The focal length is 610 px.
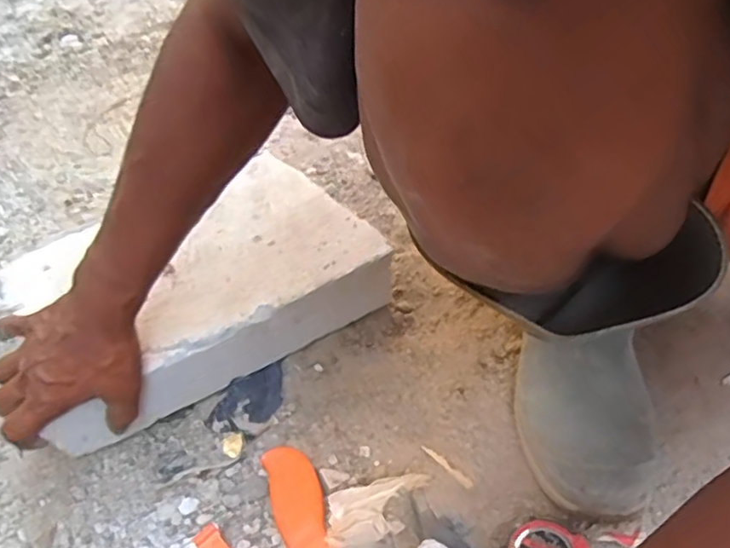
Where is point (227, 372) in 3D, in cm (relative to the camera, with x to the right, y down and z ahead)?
(-12.5, 9.2, 55.9)

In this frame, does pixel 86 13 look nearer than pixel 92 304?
No

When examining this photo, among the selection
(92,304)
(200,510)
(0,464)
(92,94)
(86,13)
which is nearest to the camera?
(92,304)

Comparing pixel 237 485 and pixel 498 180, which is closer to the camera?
pixel 498 180

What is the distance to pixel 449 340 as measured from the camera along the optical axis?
0.579 metres

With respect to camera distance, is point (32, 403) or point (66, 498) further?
point (66, 498)

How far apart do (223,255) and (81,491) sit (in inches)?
9.32

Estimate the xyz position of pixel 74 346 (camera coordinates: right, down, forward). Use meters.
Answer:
(-0.211, 0.054, 0.452)

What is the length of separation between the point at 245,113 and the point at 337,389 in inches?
10.73

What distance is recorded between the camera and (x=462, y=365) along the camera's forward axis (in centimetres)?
55.8

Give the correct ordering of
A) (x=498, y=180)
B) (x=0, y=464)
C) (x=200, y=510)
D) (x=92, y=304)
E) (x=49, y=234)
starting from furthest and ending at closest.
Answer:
(x=49, y=234)
(x=0, y=464)
(x=200, y=510)
(x=92, y=304)
(x=498, y=180)

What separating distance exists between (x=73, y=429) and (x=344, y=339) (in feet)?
0.809

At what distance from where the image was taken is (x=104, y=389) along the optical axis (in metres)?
0.470

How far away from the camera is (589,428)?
452mm

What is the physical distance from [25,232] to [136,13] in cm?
50.0

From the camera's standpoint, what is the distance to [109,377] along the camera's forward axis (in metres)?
0.465

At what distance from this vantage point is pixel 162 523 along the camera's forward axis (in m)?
0.501

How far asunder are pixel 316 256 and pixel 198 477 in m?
0.219

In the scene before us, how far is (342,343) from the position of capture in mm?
596

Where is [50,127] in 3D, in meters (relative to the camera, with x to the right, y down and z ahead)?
(-0.422, -0.195, 0.854)

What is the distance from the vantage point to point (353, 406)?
550mm

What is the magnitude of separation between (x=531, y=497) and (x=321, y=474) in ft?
0.572

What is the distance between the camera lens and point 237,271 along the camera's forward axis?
0.564 metres
